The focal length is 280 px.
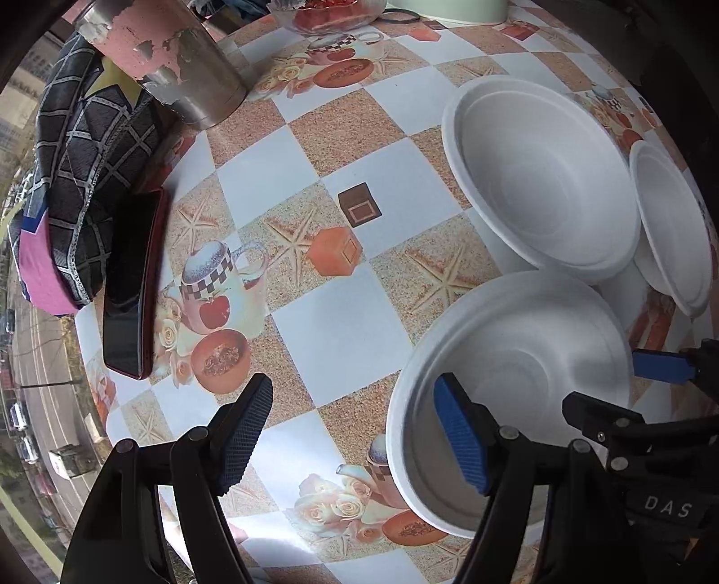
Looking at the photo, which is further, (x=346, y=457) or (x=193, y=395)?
(x=193, y=395)

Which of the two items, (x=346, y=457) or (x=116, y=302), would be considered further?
(x=116, y=302)

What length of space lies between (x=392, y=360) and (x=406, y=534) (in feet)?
0.42

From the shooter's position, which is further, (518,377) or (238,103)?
(238,103)

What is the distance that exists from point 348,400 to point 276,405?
0.05 metres

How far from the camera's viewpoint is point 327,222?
164 mm

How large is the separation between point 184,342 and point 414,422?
16.7cm

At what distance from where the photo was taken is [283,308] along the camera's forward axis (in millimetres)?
165

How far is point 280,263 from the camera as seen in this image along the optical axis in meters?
0.17

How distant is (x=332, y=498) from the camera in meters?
0.15

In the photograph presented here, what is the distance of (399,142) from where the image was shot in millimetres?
161

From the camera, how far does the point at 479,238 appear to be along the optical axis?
0.15 metres

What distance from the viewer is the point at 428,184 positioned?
156 mm

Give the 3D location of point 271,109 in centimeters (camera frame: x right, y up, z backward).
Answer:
(-6.8, 16.4, -18.1)

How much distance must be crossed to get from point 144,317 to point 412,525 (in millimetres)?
252

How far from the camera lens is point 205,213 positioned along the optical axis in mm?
182

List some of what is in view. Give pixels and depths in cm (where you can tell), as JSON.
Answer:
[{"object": "larger bowl", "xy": [539, 179], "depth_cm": 14.2}, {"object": "worn metal tin", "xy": [170, 59]}, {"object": "dark phone", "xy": [134, 287], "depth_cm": 17.8}, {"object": "checked cloth bag", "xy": [85, 179]}]

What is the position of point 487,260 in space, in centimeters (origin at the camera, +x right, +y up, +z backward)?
(7.9, 2.7, -14.8)
